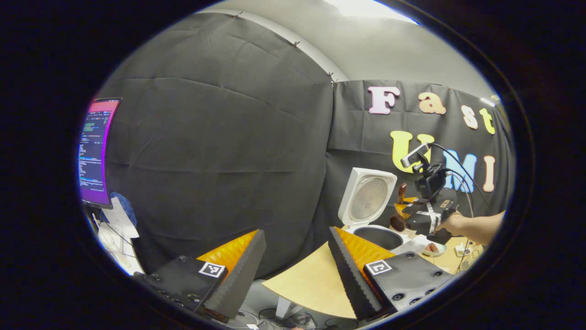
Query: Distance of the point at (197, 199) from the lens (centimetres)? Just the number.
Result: 51.7
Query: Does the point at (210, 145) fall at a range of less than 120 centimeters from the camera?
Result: Yes.
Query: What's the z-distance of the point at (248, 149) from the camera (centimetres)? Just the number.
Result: 70.2
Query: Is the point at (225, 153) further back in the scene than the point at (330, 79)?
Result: No.
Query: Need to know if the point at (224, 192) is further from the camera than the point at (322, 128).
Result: No.
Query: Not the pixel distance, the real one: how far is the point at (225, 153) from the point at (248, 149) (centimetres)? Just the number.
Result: 13.3
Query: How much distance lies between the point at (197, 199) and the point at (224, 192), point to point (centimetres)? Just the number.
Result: 13.6
